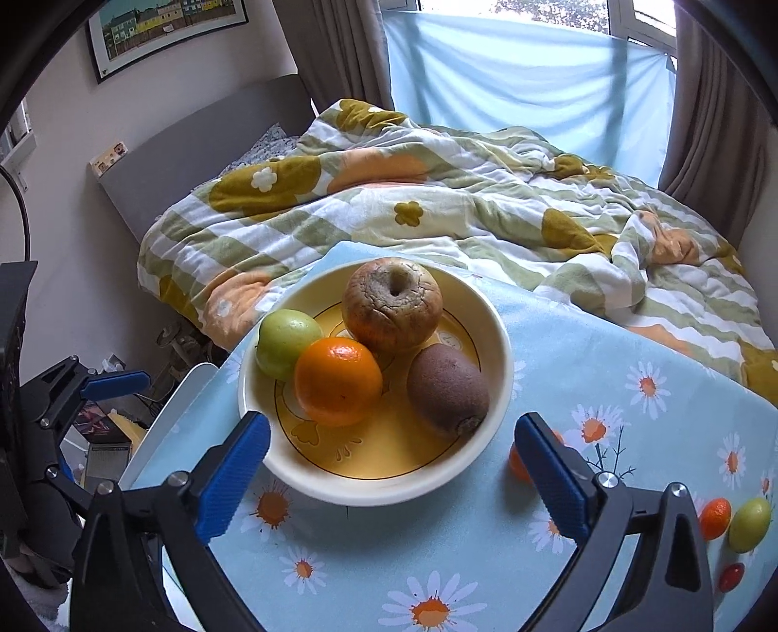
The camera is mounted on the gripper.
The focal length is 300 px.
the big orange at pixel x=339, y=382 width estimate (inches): 2.2
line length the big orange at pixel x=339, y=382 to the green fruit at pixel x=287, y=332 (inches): 2.4
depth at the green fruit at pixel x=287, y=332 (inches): 8.0
